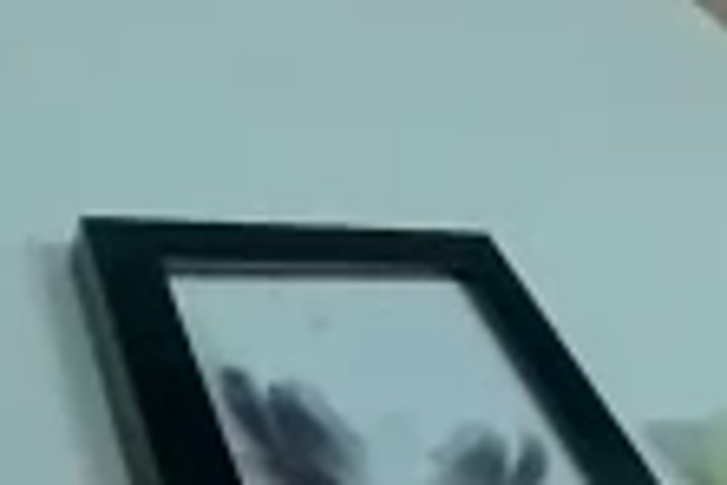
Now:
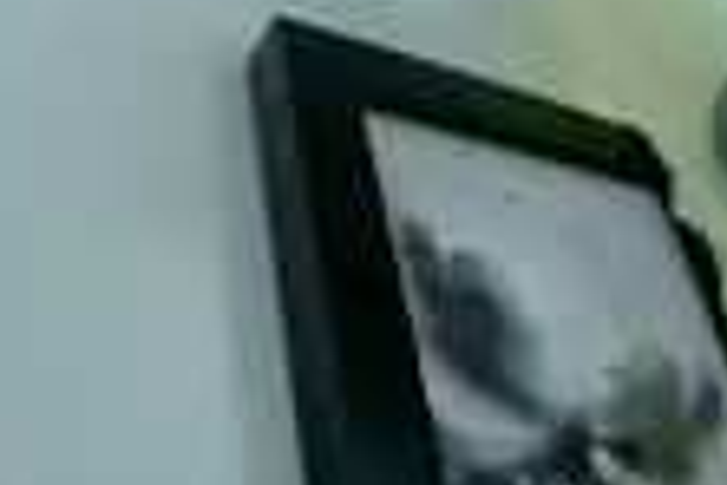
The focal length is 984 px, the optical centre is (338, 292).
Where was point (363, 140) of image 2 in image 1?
[170, 304]
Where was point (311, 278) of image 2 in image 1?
[138, 432]
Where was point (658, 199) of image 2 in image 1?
[474, 285]
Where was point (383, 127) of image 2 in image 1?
[188, 288]
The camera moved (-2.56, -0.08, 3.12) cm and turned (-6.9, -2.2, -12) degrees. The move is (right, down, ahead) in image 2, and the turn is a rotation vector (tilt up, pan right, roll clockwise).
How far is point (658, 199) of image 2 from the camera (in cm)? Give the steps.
In image 1: (474, 285)
Lens distortion: too large to triangulate
Depth by eye ≈ 21.6 cm
